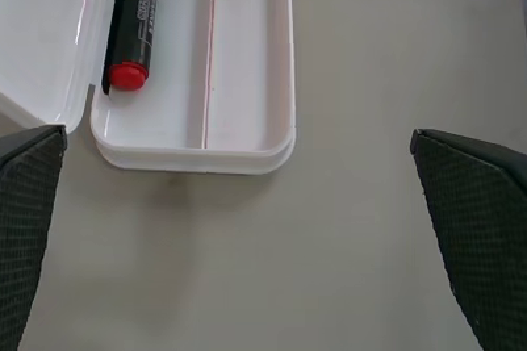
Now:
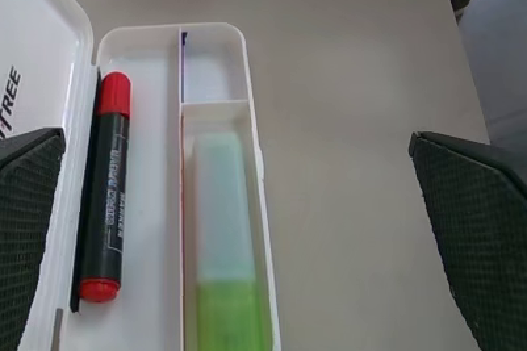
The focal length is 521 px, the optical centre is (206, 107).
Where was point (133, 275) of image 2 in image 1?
[160, 66]
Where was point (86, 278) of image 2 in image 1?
[116, 63]
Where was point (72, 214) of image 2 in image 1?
[108, 3]
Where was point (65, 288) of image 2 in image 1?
[97, 67]
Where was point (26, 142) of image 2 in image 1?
on the gripper
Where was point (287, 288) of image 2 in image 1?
[303, 88]
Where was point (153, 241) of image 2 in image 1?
[181, 41]
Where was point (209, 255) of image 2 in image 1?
[233, 52]
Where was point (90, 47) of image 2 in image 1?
out of view
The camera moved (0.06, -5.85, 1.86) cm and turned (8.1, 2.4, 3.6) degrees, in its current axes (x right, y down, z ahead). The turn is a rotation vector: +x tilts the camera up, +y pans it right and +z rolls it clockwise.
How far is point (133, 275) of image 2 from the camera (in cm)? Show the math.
Same point in image 1: (160, 66)
Lens distortion: small
With the camera's turn undone = (160, 66) rotated by (-8.1, -2.4, -3.6) degrees = (138, 143)
Parallax in y = 143 − 275 = -132 px
Pixels from centre = 143 − 107 = 36 px
Depth = (focal length × move down − pixels from centre × move ahead) ÷ parallax = (521 × (-5.85) − 36 × 1.86) ÷ (-132) = (-3047.85 − 66.96) ÷ (-132) = -3114.81 ÷ (-132) = 23.6 cm
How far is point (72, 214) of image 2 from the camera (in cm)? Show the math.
Same point in image 1: (108, 3)
Lens distortion: small
With the camera's turn undone = (108, 3) rotated by (-8.1, -2.4, -3.6) degrees = (83, 84)
Parallax in y = 84 − 214 = -130 px
Pixels from centre = 84 − 107 = -23 px
Depth = (focal length × move down − pixels from centre × move ahead) ÷ parallax = (521 × (-5.85) − (-23) × 1.86) ÷ (-130) = (-3047.85 − (-42.78)) ÷ (-130) = -3005.07 ÷ (-130) = 23.1 cm
